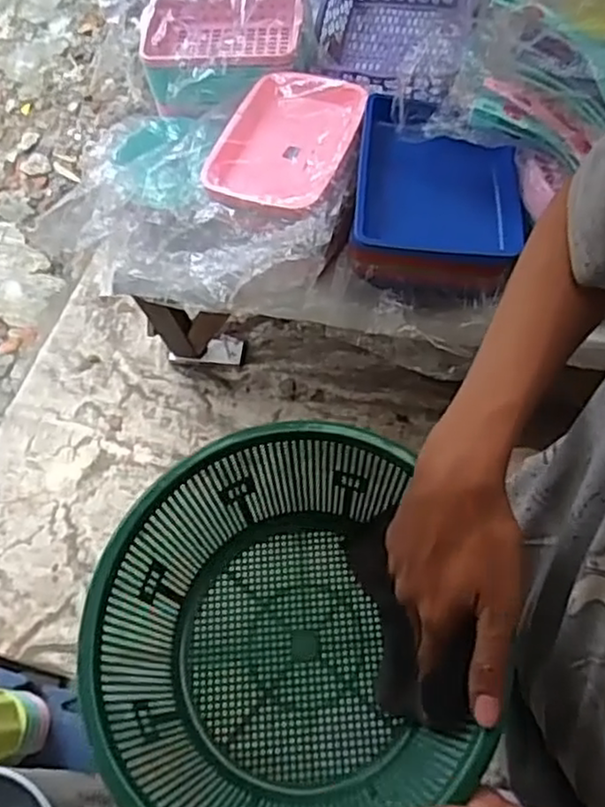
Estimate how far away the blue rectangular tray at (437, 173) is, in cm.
115.2
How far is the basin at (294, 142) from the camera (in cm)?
124.5
